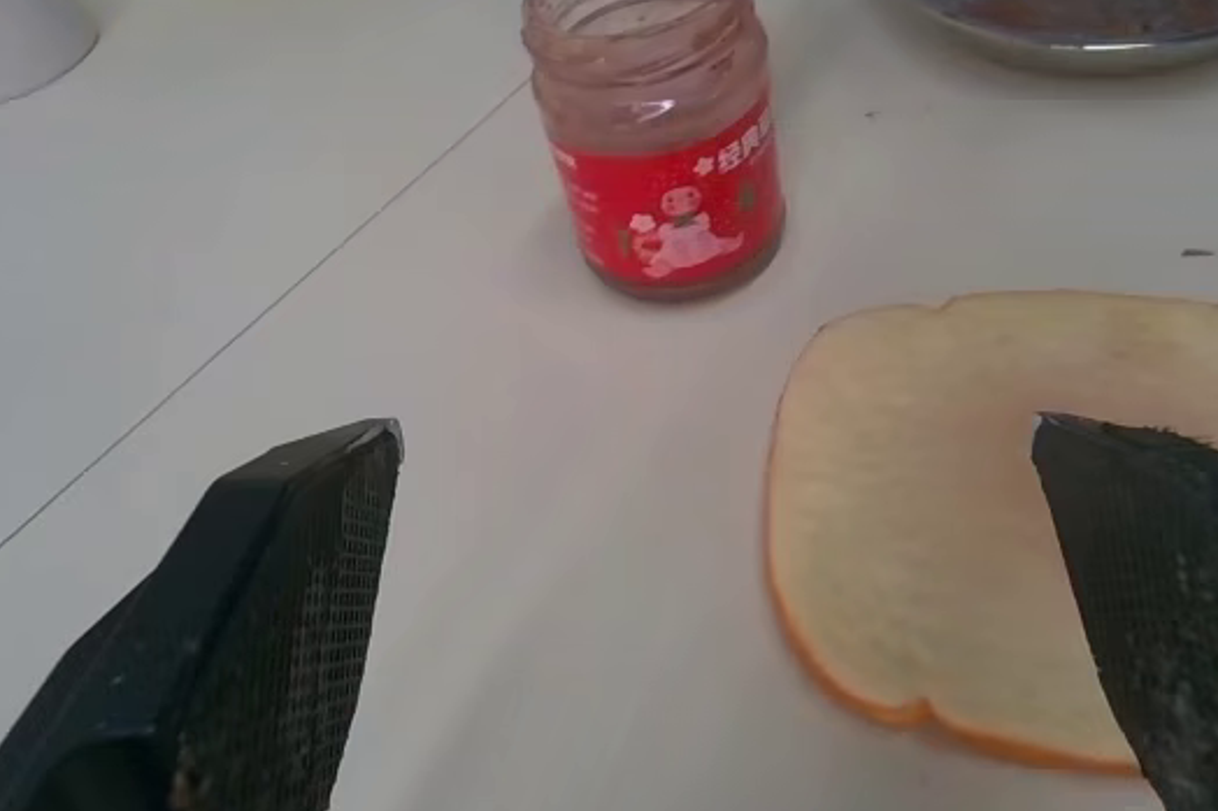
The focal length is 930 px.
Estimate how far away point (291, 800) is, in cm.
7.0
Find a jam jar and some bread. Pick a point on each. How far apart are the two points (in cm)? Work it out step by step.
Jam jar: at (658, 119), depth ≈ 20.2 cm
Bread: at (944, 524), depth ≈ 17.7 cm
Difference in the image plane ≈ 10.1 cm
Depth difference = 20.2 − 17.7 = 2.5 cm
Distance = √(difference in the image plane² + depth difference²) = √(10.1² + 2.5²) = 10.4 cm
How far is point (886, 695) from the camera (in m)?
0.160
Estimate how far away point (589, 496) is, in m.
0.211
